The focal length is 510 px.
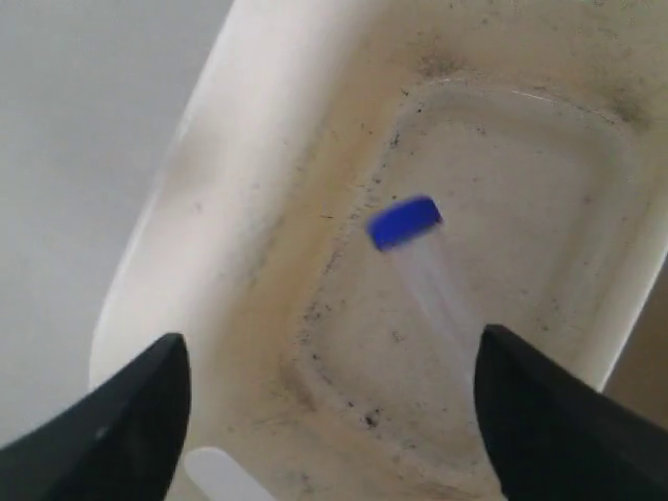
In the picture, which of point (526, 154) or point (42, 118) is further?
point (42, 118)

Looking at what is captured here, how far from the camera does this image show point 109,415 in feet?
0.262

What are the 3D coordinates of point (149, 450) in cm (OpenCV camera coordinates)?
(-3.4, 4.1, 9.6)

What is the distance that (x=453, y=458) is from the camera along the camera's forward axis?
279 millimetres

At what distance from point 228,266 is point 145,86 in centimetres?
24.3

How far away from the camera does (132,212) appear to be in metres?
0.447

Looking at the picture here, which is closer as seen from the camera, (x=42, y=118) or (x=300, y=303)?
(x=300, y=303)

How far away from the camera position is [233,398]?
29.9 centimetres

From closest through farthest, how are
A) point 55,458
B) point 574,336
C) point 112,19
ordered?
point 55,458, point 574,336, point 112,19

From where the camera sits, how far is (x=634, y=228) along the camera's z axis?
0.832 ft

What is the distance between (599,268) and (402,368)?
4.71 inches

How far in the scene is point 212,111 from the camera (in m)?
0.263

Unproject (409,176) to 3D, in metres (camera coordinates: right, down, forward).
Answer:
(0.048, -0.032, 0.321)

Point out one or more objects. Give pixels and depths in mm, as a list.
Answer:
- bin floor (501, 156): 296 mm

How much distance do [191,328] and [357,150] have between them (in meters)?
0.150

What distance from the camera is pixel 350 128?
320 mm

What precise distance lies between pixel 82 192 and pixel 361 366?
32.8 cm

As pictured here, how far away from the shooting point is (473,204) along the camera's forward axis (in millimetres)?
299
